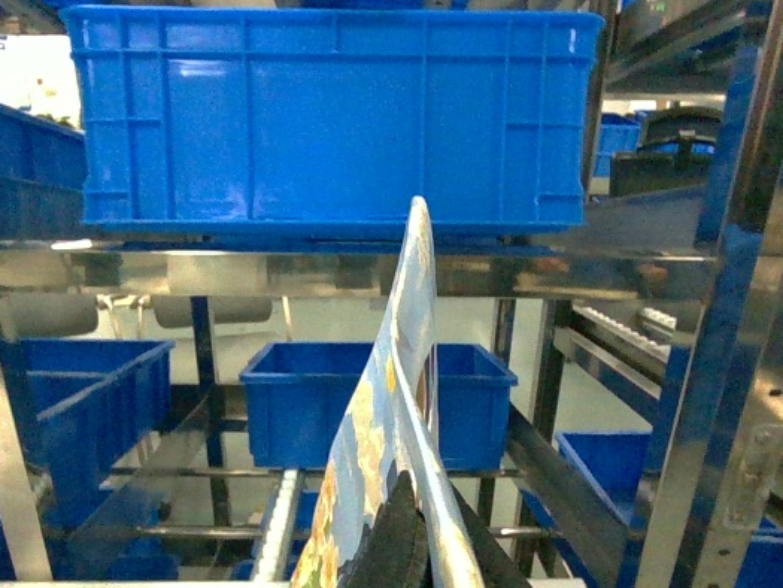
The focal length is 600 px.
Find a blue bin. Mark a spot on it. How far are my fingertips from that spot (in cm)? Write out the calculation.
Where the fingertips would meet: pixel (421, 484), depth: about 10.1 cm
Blue bin: pixel (328, 115), depth: about 46.1 cm
Ahead = object depth - fingertip depth = 46.1 - 10.1 = 36.0 cm
Right of the fingertips: about -3.9 cm
Down from the fingertips: about -20.3 cm
Total distance = sqrt(ahead^2 + right^2 + down^2) = sqrt(36.0^2 + (-3.9)^2 + (-20.3)^2) = 41.5 cm
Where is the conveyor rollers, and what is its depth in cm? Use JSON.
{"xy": [278, 526], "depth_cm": 84.3}
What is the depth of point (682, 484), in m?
0.583
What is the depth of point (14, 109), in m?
0.762
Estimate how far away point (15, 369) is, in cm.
54.5
